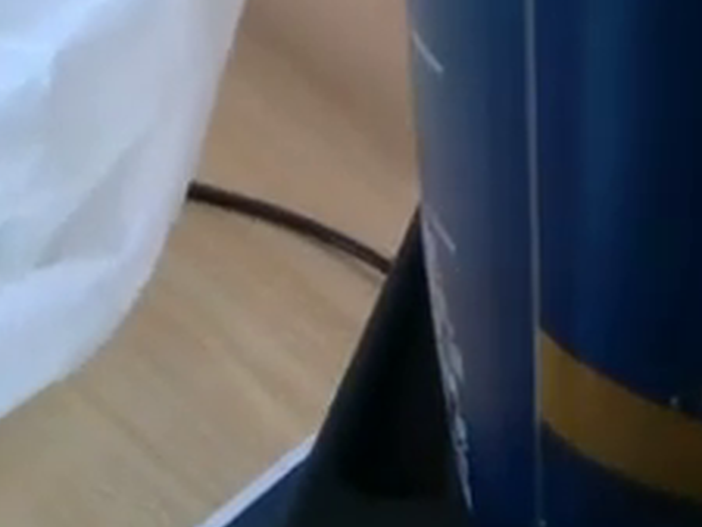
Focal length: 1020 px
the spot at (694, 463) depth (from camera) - 6.2cm
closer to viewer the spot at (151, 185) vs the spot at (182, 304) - the spot at (151, 185)
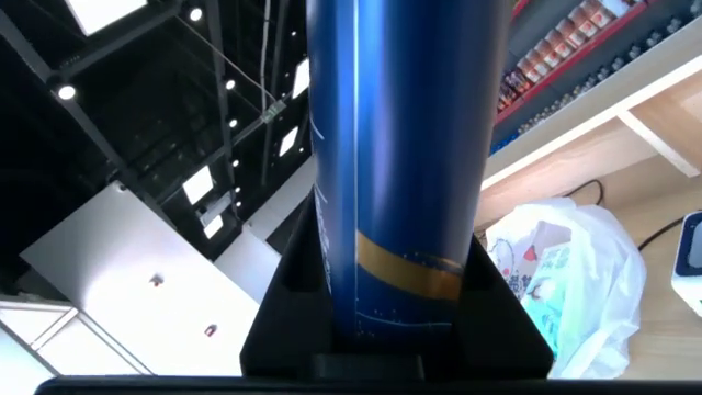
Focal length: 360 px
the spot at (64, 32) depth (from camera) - 298.3cm
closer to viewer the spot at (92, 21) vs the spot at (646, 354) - the spot at (646, 354)
